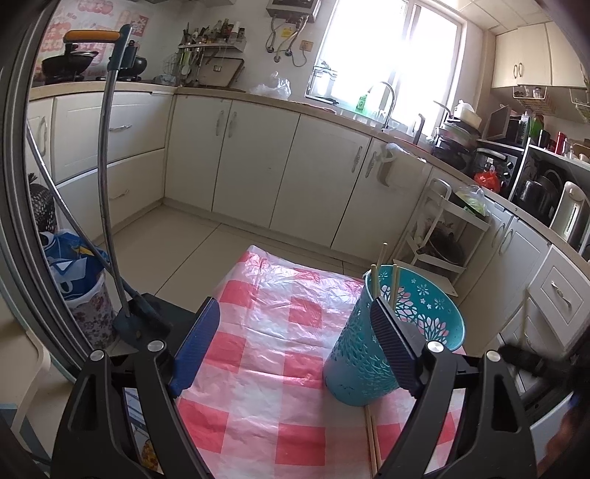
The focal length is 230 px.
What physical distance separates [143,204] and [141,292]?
621mm

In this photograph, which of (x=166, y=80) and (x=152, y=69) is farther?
(x=152, y=69)

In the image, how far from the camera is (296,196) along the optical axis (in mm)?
1215

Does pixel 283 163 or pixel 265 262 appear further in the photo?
pixel 283 163

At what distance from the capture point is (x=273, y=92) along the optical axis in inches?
43.20

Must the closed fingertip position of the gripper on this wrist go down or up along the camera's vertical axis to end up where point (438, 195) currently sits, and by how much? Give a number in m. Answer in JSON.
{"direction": "up", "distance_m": 0.245}

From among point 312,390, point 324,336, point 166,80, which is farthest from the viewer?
point 166,80

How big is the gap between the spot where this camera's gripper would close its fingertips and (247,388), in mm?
183

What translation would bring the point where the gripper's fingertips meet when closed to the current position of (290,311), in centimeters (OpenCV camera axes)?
(-0.5, 8.3, 23.2)

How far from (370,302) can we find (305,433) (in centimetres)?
17.6

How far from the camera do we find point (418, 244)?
1044 millimetres

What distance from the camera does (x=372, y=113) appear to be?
4.690 ft

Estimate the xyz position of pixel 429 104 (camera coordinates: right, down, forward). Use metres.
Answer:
(1.088, -1.081, 1.331)

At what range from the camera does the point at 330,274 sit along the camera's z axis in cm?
48.7

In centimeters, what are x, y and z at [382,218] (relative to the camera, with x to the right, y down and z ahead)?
(49.6, -11.8, 118.9)

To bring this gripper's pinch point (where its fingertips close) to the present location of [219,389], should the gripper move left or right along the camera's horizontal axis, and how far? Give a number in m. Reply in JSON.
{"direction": "left", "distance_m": 0.087}

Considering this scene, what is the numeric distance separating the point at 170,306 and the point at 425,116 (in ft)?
6.730

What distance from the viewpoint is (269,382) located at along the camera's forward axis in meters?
0.244

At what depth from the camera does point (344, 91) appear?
1.403m

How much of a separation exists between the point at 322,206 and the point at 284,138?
417 millimetres

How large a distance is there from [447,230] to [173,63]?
2229 mm

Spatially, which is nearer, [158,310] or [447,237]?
[158,310]

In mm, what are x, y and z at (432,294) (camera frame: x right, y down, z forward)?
(180, 71, 249)

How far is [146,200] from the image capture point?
1153 millimetres

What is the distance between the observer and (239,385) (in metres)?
0.227

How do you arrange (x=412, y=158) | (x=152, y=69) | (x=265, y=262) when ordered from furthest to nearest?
(x=152, y=69) > (x=412, y=158) > (x=265, y=262)

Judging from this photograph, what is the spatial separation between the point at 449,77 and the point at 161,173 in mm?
2309
